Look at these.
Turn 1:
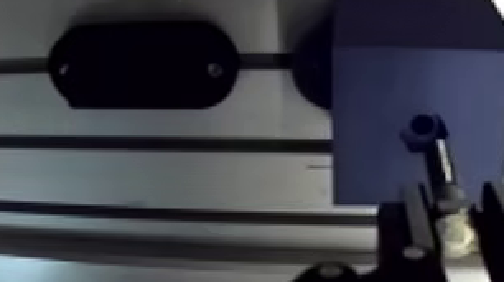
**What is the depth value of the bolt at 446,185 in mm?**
179mm

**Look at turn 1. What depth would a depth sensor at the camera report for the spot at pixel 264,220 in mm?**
378mm

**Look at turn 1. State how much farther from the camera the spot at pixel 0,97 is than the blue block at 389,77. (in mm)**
116mm

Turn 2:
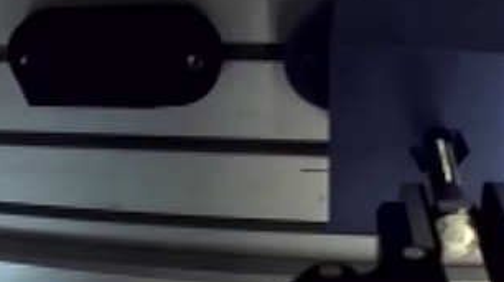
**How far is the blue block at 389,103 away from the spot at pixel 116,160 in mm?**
169mm

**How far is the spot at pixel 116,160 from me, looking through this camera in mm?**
322mm

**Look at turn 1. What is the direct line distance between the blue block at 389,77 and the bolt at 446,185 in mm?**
72mm

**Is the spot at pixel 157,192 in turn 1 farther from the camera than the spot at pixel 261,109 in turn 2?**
yes

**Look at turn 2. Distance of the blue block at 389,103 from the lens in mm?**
199mm

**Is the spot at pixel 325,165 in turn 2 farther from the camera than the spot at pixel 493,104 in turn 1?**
yes

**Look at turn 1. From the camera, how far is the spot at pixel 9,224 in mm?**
410mm

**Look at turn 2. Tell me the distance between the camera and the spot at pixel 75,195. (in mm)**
341mm

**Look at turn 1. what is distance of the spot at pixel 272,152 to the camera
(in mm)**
349mm

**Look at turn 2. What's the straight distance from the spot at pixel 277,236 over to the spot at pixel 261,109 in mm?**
79mm

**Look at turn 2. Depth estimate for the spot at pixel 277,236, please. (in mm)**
336mm

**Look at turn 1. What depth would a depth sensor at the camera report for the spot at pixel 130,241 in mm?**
401mm

